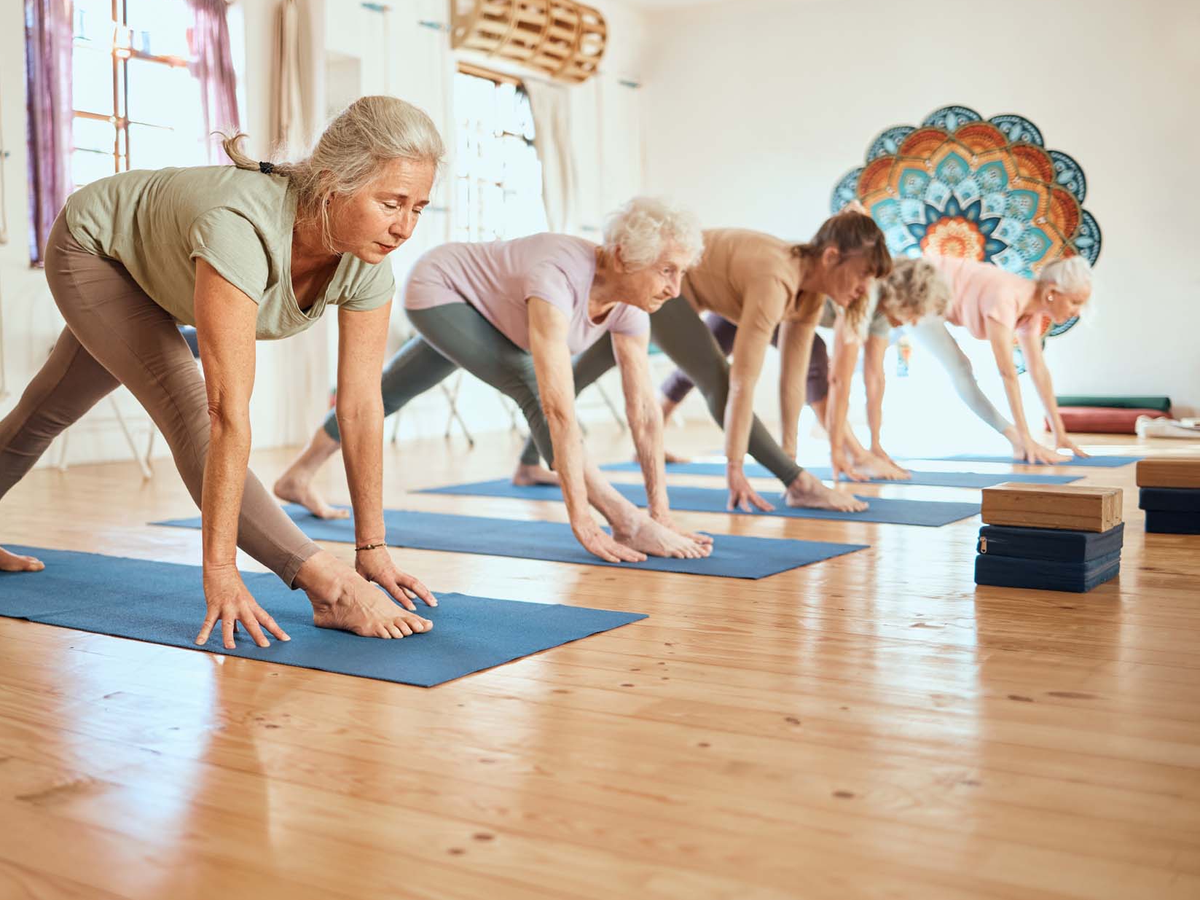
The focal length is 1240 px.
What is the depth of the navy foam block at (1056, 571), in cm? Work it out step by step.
Endpoints: (974, 573), (1119, 572)
True size ≈ 30.4 cm
Size in the image = √((1119 − 974)² + (573 − 572)²) = 145 px
Distance = focal length × true size / size in the image = 1240 × 30.4 / 145 = 260.0 cm
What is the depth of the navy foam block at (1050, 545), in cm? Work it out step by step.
Endpoints: (977, 545), (1122, 543)
True size ≈ 30.6 cm
Size in the image = √((1122 − 977)² + (545 − 543)²) = 145 px
Distance = focal length × true size / size in the image = 1240 × 30.6 / 145 = 261.7 cm
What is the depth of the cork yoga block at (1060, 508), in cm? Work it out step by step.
Endpoints: (981, 502), (1122, 511)
True size ≈ 29.9 cm
Size in the image = √((1122 − 981)² + (511 − 502)²) = 141 px
Distance = focal length × true size / size in the image = 1240 × 29.9 / 141 = 263.0 cm
